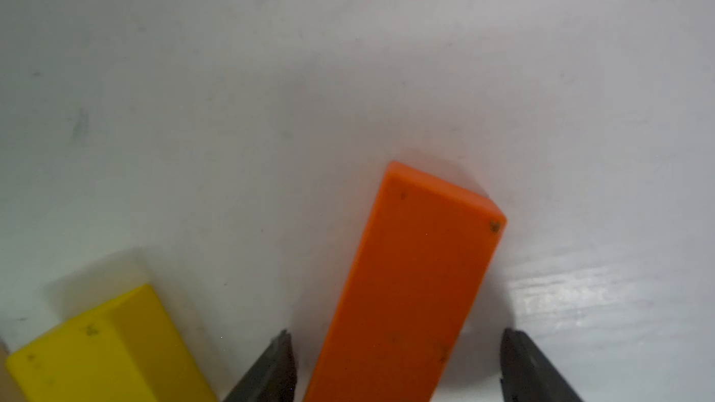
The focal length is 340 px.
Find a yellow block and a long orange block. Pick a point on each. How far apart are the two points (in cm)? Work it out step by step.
Yellow block: pixel (110, 379), depth ≈ 8.3 cm
Long orange block: pixel (433, 232), depth ≈ 7.0 cm
Gap in the image plane ≈ 8.5 cm
Depth gap = 8.3 − 7.0 = 1.3 cm
Straight-line distance = √(gap in the image plane² + depth gap²) = √(8.5² + 1.3²) = 8.6 cm
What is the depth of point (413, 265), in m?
0.071
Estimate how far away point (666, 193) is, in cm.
8.4
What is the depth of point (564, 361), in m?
0.094
